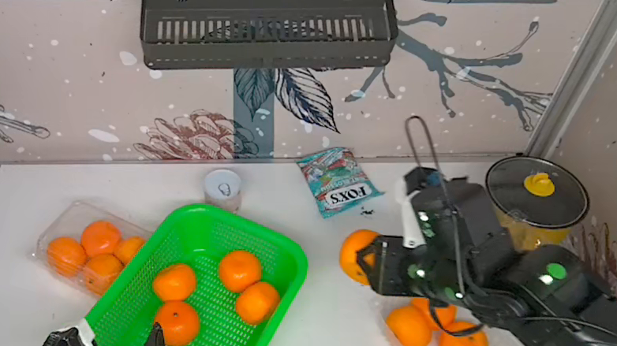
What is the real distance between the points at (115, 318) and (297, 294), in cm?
29.6
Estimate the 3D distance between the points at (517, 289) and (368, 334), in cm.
50.6
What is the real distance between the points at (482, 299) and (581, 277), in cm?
8.3
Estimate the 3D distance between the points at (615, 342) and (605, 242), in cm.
68.2
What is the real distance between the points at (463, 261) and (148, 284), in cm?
59.0
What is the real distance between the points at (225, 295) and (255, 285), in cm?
7.7
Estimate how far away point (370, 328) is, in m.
0.977
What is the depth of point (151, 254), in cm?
98.1
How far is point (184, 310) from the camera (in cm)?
93.8
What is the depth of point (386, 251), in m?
0.637
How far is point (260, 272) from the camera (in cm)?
100.5
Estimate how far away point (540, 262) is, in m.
0.492
